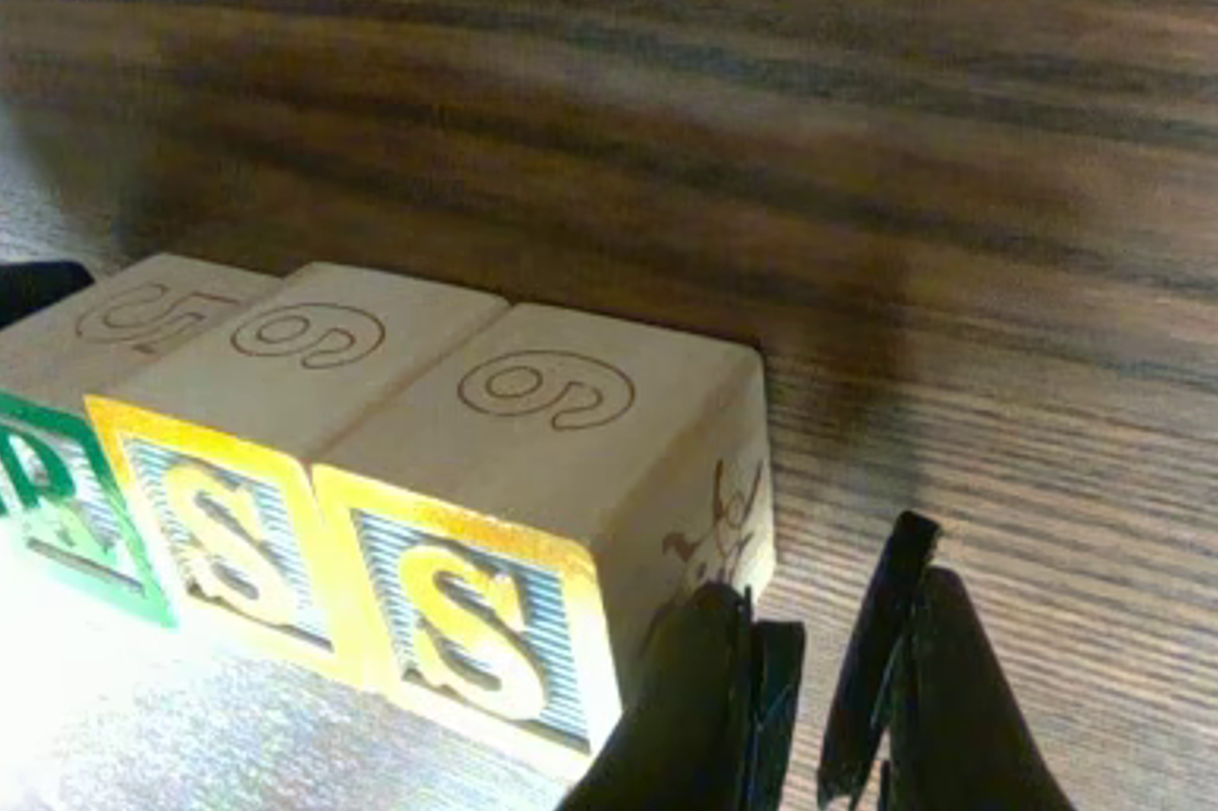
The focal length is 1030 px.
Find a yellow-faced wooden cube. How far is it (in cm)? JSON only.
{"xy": [216, 424], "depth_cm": 9.9}
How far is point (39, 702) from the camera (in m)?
0.246
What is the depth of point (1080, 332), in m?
0.090
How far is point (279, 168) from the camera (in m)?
0.124
